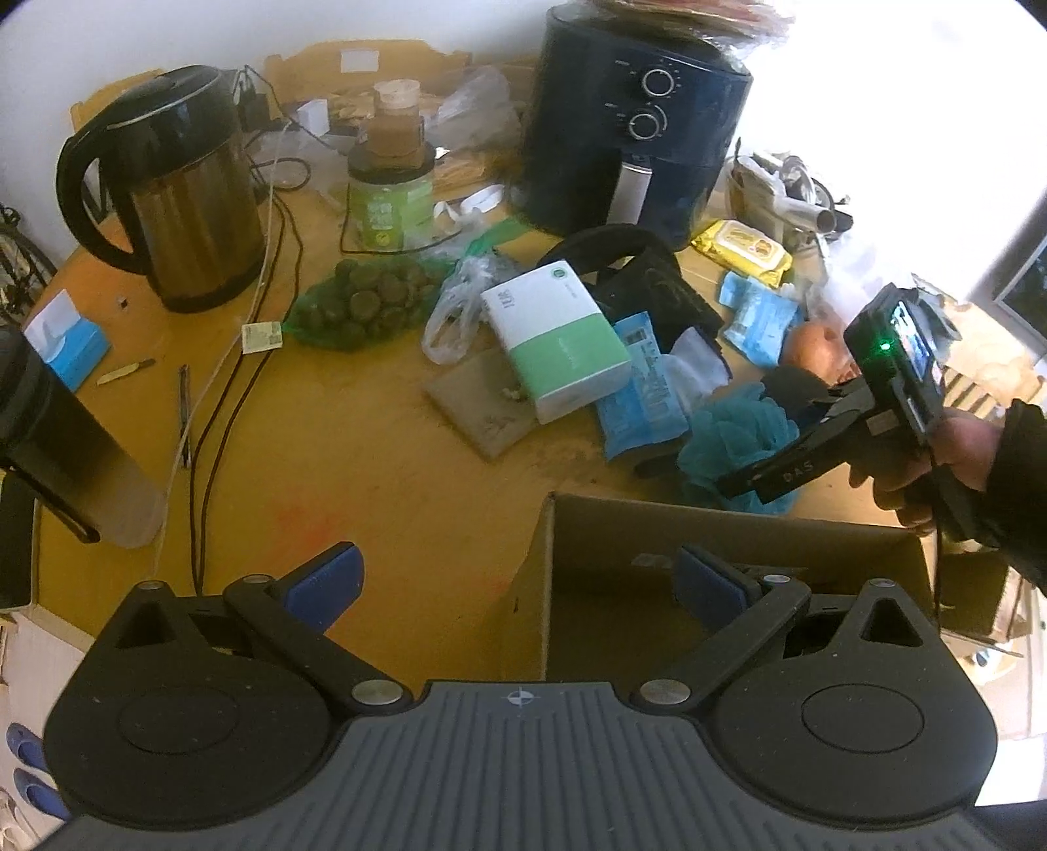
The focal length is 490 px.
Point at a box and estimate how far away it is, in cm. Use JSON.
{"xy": [568, 359], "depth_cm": 40.2}
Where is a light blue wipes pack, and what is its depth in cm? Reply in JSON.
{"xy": [761, 323], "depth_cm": 53.5}
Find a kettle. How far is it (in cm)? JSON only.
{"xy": [169, 152], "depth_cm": 30.8}
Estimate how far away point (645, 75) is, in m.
0.37
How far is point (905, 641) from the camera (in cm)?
6.1
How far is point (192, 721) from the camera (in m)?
0.04
